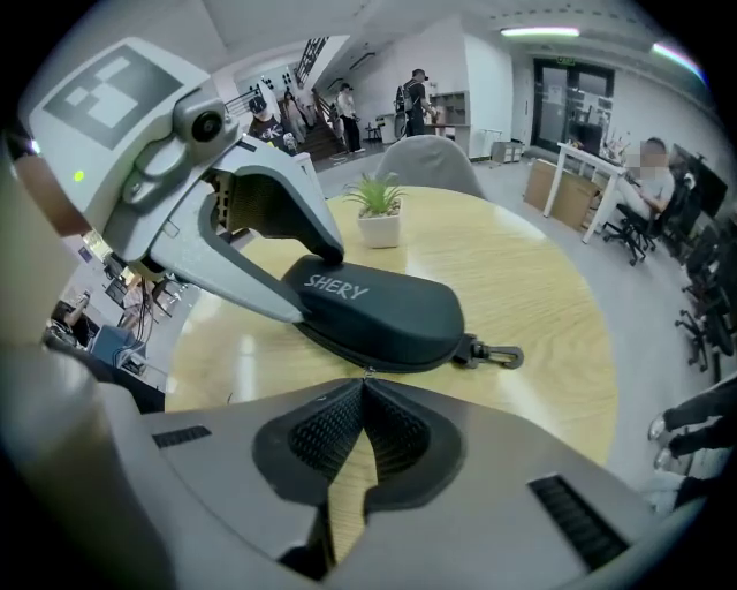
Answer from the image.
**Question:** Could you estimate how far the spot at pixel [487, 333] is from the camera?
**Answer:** 125 millimeters.

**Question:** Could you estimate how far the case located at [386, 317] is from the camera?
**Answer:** 96 millimeters.

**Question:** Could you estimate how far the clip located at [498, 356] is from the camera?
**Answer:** 108 millimeters.

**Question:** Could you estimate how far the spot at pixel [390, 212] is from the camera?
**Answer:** 189 millimeters.

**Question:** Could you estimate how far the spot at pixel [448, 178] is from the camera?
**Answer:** 477 millimeters.

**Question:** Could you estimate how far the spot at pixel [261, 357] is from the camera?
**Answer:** 159 millimeters.

